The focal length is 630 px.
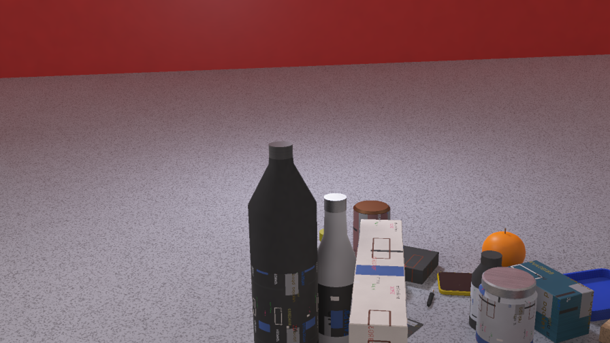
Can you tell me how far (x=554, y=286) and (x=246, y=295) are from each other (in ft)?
1.59

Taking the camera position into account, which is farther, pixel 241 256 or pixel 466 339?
pixel 241 256

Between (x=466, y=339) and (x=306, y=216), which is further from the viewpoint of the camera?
(x=466, y=339)

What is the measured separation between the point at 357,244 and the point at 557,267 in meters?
0.37

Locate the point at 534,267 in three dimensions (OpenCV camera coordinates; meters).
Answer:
(0.356, 0.150, 0.986)

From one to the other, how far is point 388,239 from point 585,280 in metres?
0.49

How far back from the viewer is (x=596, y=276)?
1.10 m

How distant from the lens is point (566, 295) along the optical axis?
0.90m

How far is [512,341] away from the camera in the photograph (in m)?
0.83

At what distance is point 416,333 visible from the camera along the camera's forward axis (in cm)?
94.3

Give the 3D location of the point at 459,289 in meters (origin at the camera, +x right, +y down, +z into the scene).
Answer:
(0.258, 0.197, 1.056)

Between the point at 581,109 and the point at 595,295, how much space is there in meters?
1.66

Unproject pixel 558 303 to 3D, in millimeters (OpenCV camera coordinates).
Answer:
(357, 185, 893)

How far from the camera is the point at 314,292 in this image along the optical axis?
0.82m

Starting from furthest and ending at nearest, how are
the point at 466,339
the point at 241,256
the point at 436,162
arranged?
the point at 436,162, the point at 241,256, the point at 466,339

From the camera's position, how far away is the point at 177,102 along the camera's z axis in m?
2.83

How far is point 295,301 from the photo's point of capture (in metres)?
0.80

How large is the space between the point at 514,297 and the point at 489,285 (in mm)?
34

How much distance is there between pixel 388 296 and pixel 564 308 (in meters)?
0.38

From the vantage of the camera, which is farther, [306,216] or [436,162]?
[436,162]

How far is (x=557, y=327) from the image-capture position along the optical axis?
901mm

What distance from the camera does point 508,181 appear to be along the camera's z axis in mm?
1642

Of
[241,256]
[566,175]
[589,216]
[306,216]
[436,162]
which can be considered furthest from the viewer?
[436,162]
